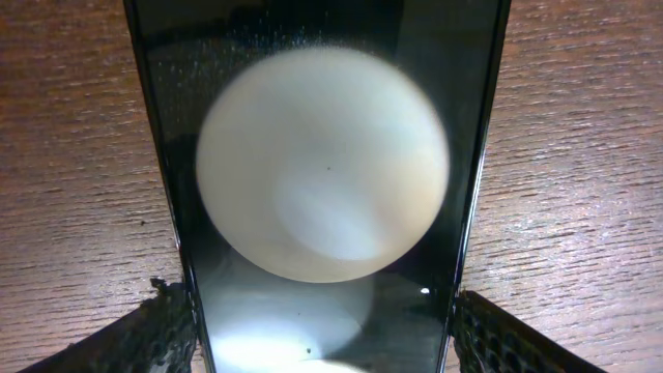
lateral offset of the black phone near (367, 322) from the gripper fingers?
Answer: It's 0.011 m to the right.
